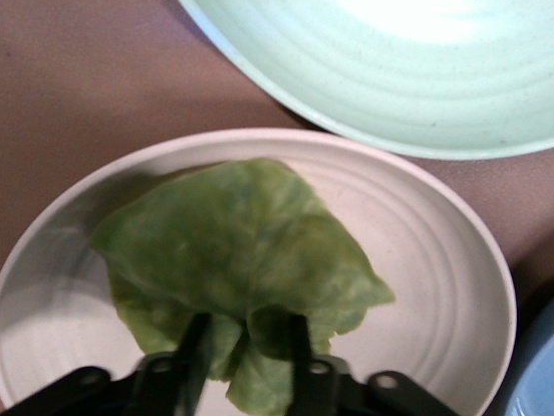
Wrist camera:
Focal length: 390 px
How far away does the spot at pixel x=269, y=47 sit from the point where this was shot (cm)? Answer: Around 10.3 centimeters
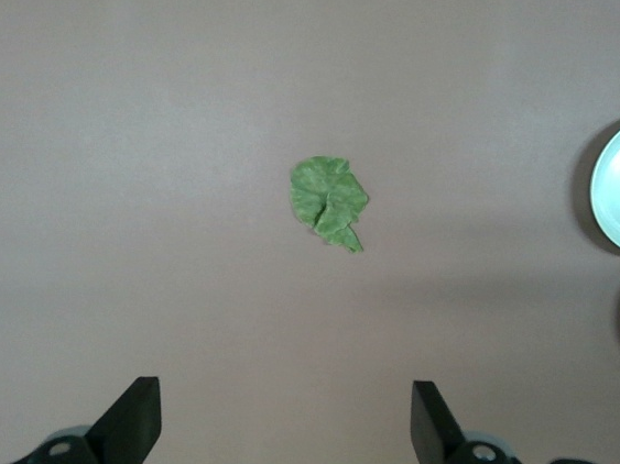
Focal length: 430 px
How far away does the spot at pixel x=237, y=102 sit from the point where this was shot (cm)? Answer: Around 59.1 centimeters
